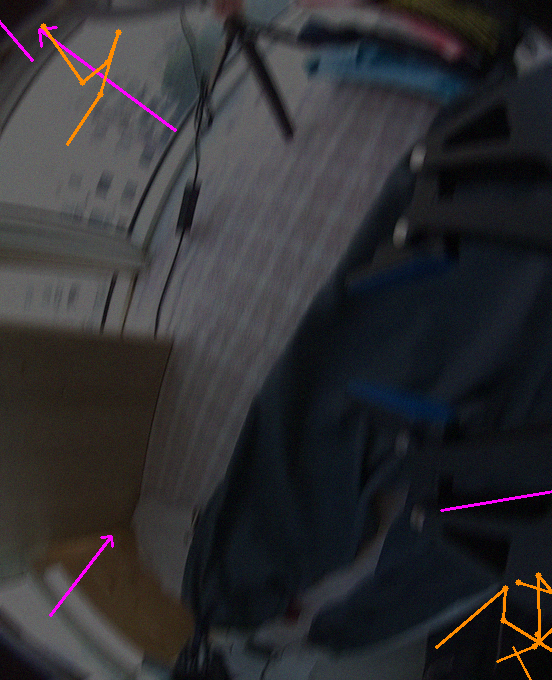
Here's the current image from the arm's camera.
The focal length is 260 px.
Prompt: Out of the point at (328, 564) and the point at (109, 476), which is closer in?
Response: the point at (328, 564)

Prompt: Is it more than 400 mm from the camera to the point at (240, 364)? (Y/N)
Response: N

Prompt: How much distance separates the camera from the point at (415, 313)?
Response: about 201 mm

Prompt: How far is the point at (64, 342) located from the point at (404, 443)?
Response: about 309 mm

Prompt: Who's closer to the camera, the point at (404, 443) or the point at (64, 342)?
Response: the point at (404, 443)

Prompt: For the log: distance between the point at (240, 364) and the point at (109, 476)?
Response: about 321 mm

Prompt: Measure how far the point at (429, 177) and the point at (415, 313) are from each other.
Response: about 159 mm

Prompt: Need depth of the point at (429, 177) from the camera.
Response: about 62 mm

